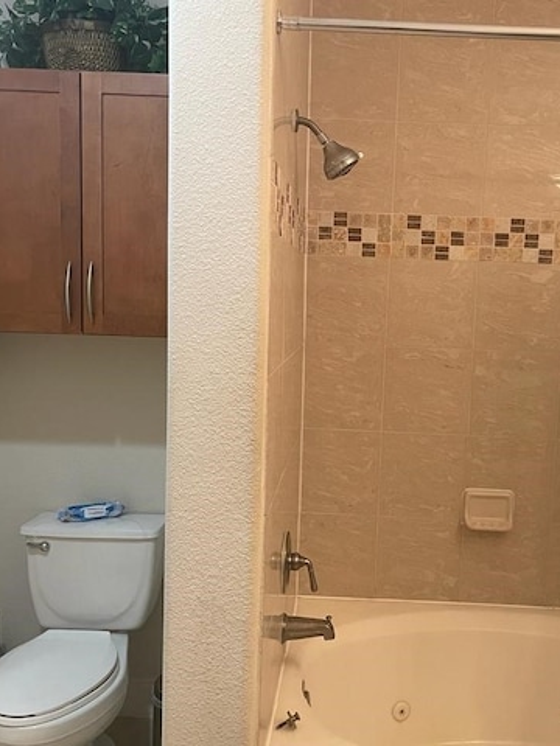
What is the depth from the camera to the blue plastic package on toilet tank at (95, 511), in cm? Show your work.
Edge pixels: (56, 515), (125, 508)
Actual size parallel to the image plane ≈ 22.5 cm
Apparent size = √((125 - 56)² + (515 - 508)²) = 69 px
Focal length ≈ 770 px
Distance = focal length · actual size / apparent size = 770 · 22.5 / 69 = 251.1 cm
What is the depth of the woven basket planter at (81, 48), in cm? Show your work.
Edge pixels: (42, 46), (118, 46)
Actual size parallel to the image plane ≈ 21.7 cm
Apparent size = 118 - 42 = 76 px
Distance = focal length · actual size / apparent size = 770 · 21.7 / 76 = 219.9 cm
